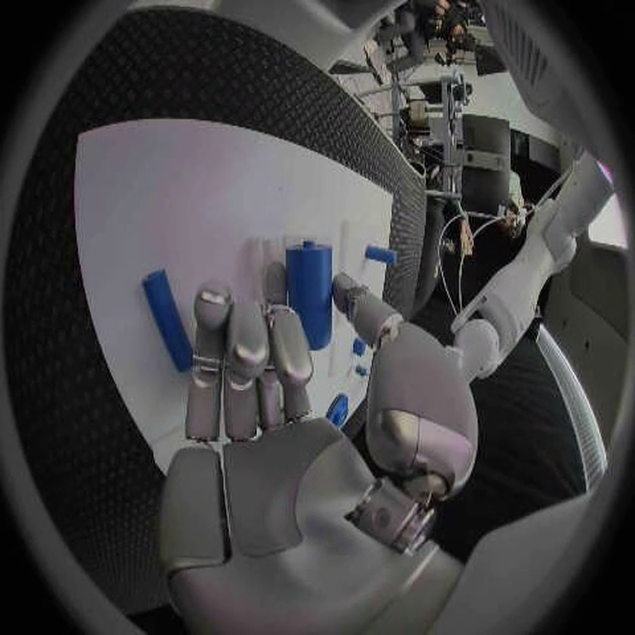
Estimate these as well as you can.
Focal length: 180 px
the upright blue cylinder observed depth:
12.5 cm
